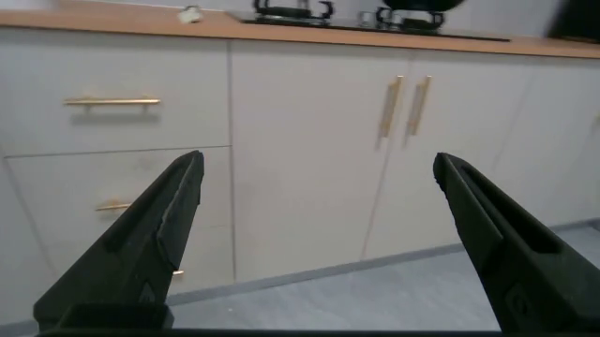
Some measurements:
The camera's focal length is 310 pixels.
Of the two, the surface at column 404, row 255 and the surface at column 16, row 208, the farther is the surface at column 404, row 255.
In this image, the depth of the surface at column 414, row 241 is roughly 109 cm.
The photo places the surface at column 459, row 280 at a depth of 111 cm.
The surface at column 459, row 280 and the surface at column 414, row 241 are 22 cm apart.
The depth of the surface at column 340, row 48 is 62 cm.
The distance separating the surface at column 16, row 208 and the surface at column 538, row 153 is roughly 148 cm.
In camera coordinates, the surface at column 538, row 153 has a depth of 106 cm.
